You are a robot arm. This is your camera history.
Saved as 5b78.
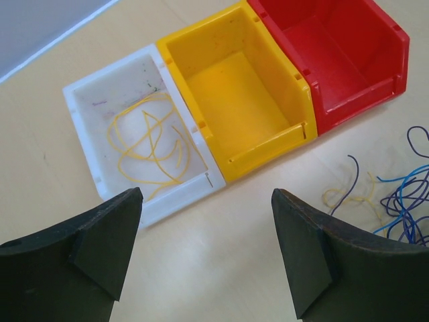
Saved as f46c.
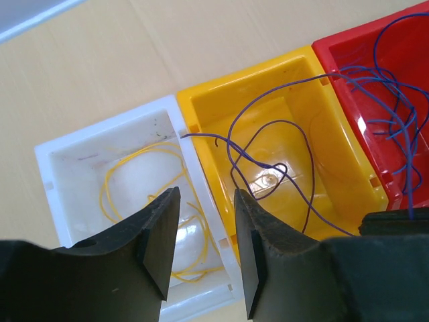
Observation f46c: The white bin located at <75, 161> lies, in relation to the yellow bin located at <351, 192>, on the left side of it in the image.
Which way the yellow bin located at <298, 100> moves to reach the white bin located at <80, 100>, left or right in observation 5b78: left.
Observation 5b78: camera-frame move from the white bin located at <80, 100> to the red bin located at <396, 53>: 14.2 in right, 1.9 in up and 0.8 in back
